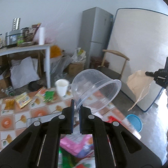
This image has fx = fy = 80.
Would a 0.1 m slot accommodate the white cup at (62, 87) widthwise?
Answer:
yep
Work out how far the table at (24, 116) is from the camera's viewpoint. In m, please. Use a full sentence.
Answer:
The table at (24, 116) lies at roughly 0.303 m from the camera.
